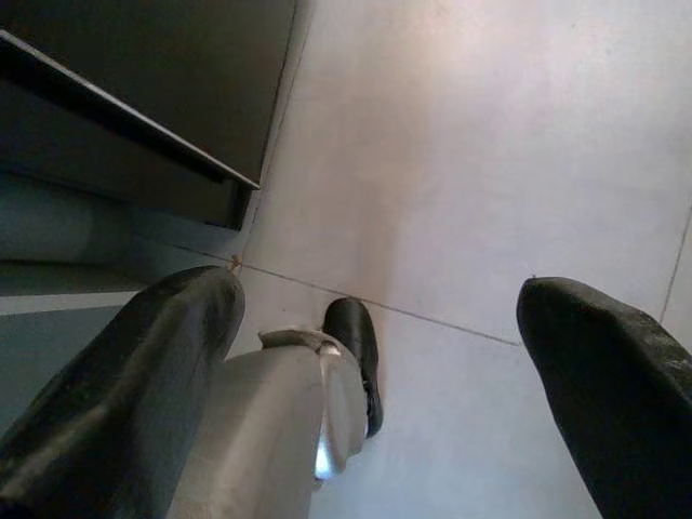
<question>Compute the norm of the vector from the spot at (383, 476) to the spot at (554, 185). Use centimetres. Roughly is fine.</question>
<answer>About 45cm.</answer>
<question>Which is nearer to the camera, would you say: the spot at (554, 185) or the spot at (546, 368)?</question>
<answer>The spot at (546, 368).</answer>
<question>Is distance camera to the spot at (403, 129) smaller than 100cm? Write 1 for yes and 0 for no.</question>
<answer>1</answer>
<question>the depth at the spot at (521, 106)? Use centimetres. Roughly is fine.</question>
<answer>About 59cm.</answer>
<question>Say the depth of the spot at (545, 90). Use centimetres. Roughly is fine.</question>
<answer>About 59cm.</answer>
